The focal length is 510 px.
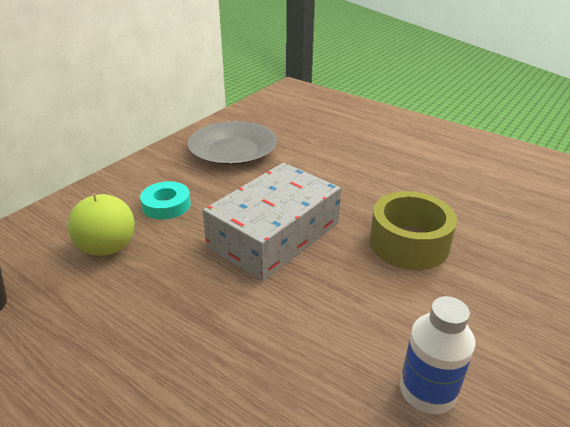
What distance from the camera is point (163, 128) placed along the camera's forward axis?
1.16 metres

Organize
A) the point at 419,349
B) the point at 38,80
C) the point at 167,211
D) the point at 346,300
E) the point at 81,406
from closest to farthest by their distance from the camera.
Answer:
the point at 419,349
the point at 81,406
the point at 346,300
the point at 167,211
the point at 38,80

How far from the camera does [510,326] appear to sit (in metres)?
0.54

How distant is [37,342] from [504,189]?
0.66 m

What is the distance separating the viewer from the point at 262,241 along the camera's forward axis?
56.5cm

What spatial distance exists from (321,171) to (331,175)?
21 mm

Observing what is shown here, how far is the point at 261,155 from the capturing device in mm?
807

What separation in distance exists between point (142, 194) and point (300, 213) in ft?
0.80

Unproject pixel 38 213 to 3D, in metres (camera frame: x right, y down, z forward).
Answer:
(-0.342, 0.001, 0.705)

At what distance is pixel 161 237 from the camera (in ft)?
2.18

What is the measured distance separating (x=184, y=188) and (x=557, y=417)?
52.2 cm

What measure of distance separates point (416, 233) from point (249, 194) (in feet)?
0.69

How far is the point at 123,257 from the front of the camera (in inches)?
24.87

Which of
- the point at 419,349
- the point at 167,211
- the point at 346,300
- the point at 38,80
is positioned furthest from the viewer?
the point at 38,80

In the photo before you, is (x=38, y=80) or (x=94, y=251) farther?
(x=38, y=80)

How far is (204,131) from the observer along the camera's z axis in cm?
87.6

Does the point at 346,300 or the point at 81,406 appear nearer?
the point at 81,406

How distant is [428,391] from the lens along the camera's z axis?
1.453 feet

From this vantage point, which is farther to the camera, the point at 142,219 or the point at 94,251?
the point at 142,219

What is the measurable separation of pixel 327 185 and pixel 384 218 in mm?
88

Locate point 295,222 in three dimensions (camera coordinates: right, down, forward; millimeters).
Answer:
(12, 11, 601)

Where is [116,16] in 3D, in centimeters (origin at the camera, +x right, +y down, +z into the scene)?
(-32.0, -37.4, 96.2)

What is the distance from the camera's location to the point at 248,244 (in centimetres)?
58.2
